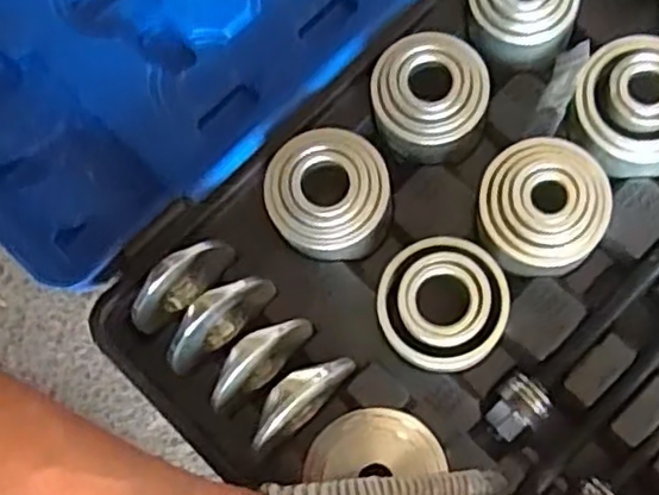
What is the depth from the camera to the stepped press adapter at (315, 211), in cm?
47.3
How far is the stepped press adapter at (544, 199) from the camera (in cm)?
47.1
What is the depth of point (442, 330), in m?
0.45
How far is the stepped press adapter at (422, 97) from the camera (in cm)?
49.1
